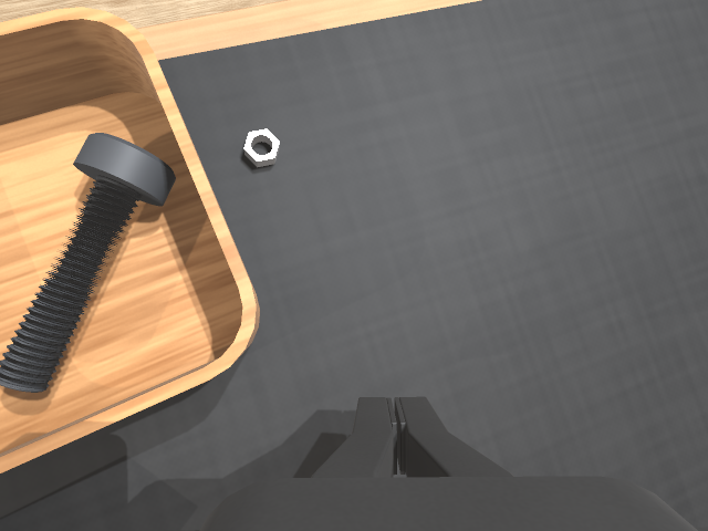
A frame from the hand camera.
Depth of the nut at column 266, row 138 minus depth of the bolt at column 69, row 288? Roughly 1.6 inches.
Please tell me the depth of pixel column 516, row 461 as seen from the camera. Roughly 7.3 inches.
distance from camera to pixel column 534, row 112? Roughly 8.3 inches.
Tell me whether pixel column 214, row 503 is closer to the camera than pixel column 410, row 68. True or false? True.
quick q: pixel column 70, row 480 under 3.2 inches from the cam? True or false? False.
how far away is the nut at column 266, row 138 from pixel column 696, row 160 Roughly 8.6 inches.
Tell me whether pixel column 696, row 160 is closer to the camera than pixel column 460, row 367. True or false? False.
